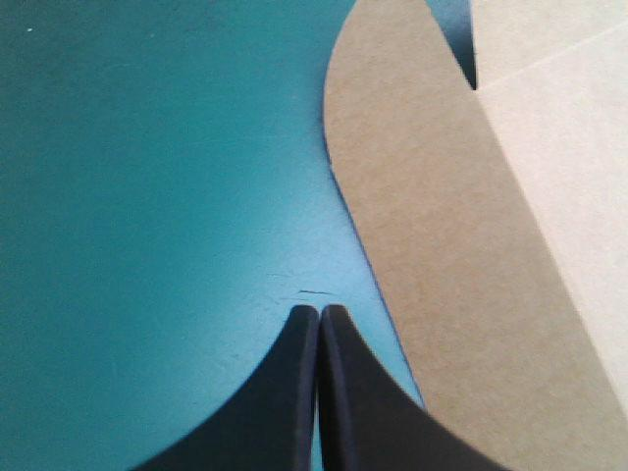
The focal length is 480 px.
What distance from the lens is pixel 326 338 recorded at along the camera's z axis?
10.1 cm

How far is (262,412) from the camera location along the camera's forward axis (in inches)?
2.92

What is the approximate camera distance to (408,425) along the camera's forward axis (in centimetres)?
7.1

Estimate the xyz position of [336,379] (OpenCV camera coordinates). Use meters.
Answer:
(0.004, 0.030, 0.086)

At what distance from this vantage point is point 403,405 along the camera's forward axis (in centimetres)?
7.7

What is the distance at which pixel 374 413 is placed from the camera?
74 mm

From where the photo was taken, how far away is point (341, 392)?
81mm

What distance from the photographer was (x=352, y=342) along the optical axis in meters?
0.10

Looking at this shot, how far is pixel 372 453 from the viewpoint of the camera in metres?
0.06

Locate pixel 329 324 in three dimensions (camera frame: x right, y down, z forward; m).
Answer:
(0.004, 0.025, 0.107)

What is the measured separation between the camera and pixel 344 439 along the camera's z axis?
0.07m

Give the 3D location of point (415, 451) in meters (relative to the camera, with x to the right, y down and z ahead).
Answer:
(0.013, 0.031, 0.064)

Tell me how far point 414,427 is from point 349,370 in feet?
0.06
